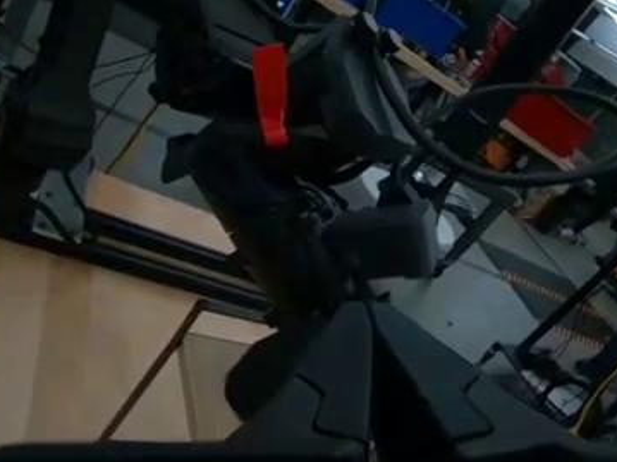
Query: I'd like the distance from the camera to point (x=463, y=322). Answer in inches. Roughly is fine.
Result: 120 inches, roughly.
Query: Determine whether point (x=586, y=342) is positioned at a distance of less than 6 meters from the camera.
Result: Yes.
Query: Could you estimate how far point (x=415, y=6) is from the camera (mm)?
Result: About 2384 millimeters.
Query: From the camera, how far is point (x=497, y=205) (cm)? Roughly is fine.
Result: Approximately 310 centimeters.
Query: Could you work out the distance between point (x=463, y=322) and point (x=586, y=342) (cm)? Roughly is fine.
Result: Roughly 107 centimeters in a straight line.
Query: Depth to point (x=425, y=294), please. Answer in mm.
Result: I'd say 3041 millimeters.
